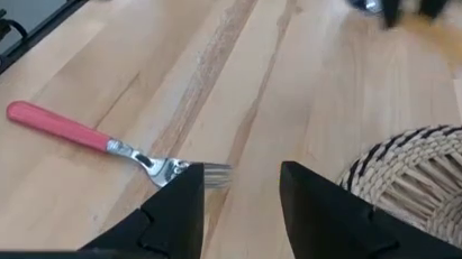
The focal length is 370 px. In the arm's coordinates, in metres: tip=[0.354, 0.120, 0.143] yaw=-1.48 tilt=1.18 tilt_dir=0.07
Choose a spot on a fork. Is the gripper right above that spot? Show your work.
Fork: at (163, 168)
Where the gripper would land: below the image
Error right in the image ≈ -0.034 m
Error up in the image ≈ 0.105 m
Image right, in the arm's axes = (cos(yaw), sin(yaw)) = (cos(-1.48), sin(-1.48)) = (0.091, -0.996)
Image up, in the arm's axes = (-sin(yaw), cos(yaw)) = (0.996, 0.091)
Move = error right × image right + error up × image up = -0.034 × (0.091, -0.996) + 0.105 × (0.996, 0.091) = (0.101, 0.043) m
Goal = tip + move = (0.354, 0.120) + (0.101, 0.043) = (0.455, 0.163) m
Distance to move = √(0.101² + 0.043²) = 0.110 m
Lined up (within 0.02 m)? 0.110 ≥ 0.02, so no
